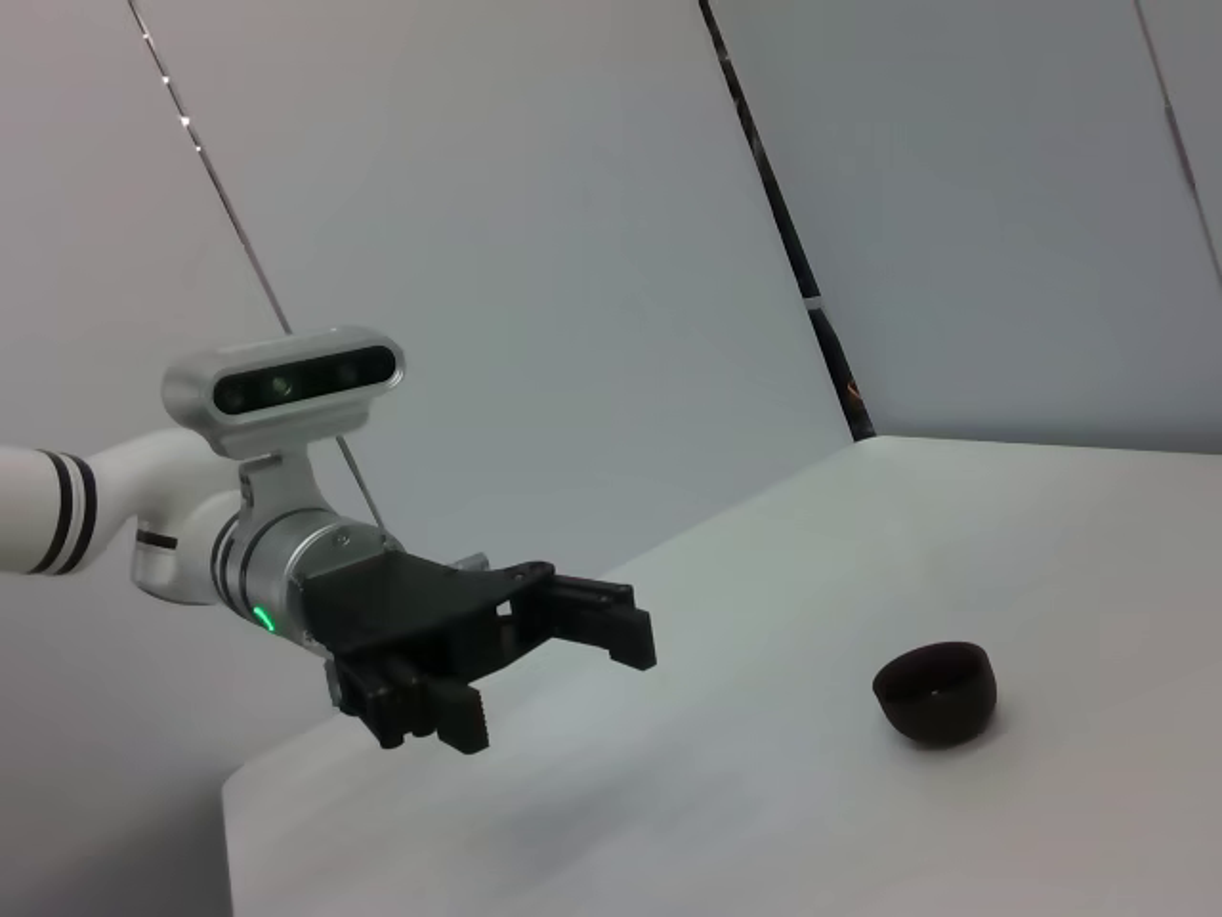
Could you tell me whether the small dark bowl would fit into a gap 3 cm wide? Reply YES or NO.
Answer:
NO.
